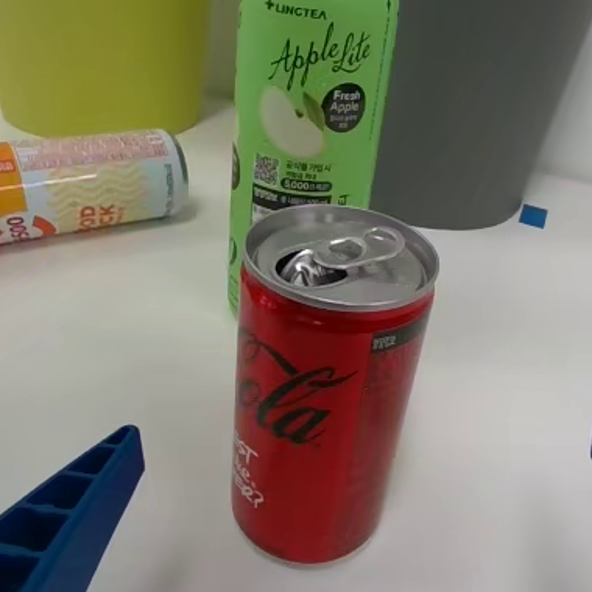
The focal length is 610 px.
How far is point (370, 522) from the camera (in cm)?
19.9
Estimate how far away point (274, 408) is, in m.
0.160
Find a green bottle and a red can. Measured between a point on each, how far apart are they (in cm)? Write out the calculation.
Green bottle: pixel (317, 21), depth ≈ 21.7 cm
Red can: pixel (331, 329), depth ≈ 14.4 cm
Difference across the image ≈ 10.2 cm
Depth difference = 21.7 − 14.4 = 7.3 cm
Total distance = √(difference across the image² + depth difference²) = √(10.2² + 7.3²) = 12.5 cm
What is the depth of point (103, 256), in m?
0.332
